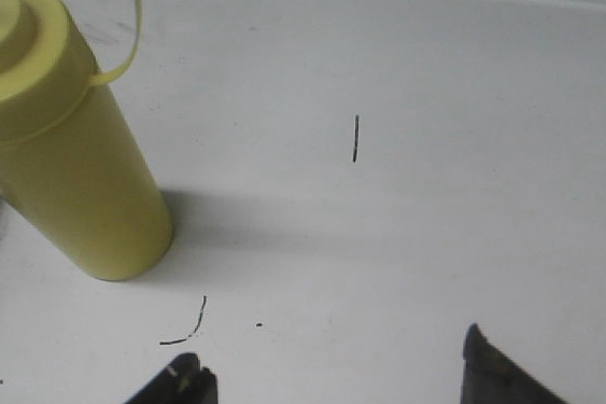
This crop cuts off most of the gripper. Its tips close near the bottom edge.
Give me the in-plane correction for aiming the gripper at the bottle located at (65,162). No need to be exact. Answer in a sentence.

Jog 11 cm left and 3 cm up.

Project the fingertip-to-bottle located at (65,162) vector onto the approach axis: how long is it? No need to be exact. Tell me briefly.

Approximately 11 cm.

